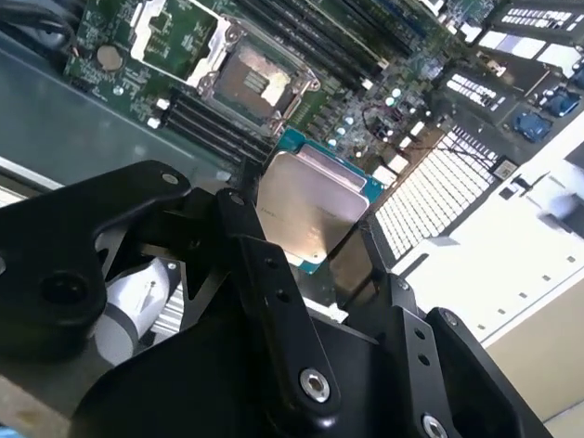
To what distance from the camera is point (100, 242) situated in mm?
78

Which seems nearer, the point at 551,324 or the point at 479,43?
the point at 479,43

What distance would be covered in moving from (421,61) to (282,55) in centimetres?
12.7

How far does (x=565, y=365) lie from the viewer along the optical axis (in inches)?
82.91

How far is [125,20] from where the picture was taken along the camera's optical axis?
302mm

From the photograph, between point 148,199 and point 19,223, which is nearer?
point 19,223

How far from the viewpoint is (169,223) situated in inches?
3.87

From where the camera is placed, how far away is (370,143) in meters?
0.369

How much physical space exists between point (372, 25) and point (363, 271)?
26.1 cm

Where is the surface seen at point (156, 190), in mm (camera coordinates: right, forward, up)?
(-36, 96, 7)

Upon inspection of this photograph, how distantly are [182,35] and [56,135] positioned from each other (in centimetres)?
14.3

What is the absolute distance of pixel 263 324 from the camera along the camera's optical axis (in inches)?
2.75

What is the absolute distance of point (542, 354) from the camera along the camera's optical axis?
6.696ft

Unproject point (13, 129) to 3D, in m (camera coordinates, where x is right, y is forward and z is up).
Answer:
(-0.244, 0.316, 0.078)

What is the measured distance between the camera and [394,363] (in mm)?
83

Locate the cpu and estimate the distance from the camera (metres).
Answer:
[314,200], 0.139 metres

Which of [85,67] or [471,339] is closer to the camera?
[471,339]

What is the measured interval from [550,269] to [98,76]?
23.88 inches
